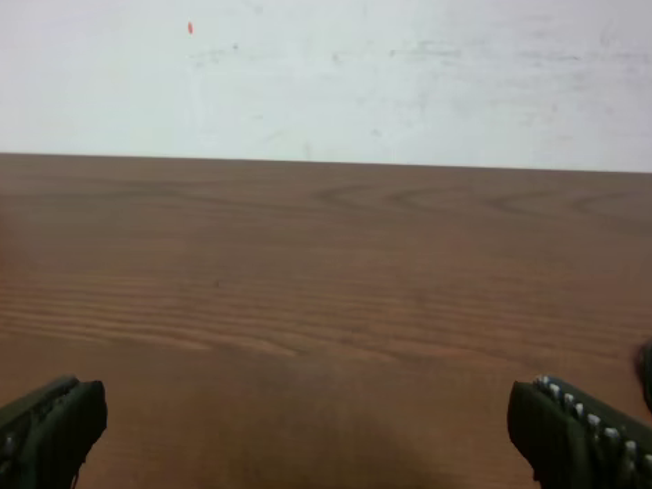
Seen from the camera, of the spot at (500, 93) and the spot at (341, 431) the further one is the spot at (500, 93).
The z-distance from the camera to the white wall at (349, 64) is 55 cm.
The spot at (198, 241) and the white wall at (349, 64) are 28 cm apart.
